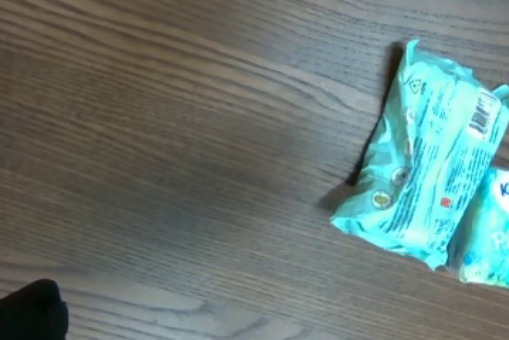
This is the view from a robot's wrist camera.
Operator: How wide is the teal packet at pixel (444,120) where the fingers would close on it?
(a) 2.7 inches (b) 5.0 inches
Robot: a
